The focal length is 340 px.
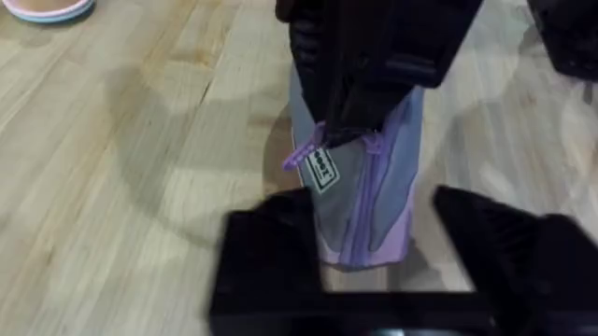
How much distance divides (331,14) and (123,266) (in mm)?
202

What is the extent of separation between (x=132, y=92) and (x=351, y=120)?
0.784 ft

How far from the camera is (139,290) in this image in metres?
0.221

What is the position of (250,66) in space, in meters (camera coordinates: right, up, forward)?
(-0.045, 0.105, 0.340)

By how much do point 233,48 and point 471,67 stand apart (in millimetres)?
267

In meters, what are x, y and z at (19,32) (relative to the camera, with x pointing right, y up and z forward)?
(-0.263, 0.132, 0.323)

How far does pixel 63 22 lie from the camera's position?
0.337 m

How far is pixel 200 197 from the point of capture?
10.22 inches

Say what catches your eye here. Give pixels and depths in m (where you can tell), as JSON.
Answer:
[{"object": "purple tag", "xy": [306, 155]}, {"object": "bag", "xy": [368, 201], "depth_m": 0.202}, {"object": "pink-rimmed dish", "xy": [47, 7]}]

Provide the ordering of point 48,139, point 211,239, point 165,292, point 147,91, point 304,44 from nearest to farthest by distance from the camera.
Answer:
point 304,44 → point 165,292 → point 211,239 → point 48,139 → point 147,91

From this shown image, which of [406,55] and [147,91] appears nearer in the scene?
[406,55]

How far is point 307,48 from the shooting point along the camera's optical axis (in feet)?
0.578

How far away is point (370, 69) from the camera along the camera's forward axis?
0.110 meters

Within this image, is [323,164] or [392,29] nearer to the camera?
[392,29]

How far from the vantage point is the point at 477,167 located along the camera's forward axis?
0.311 meters

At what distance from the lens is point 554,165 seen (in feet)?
1.068

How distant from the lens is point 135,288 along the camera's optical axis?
0.221m

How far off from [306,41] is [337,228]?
0.114 meters
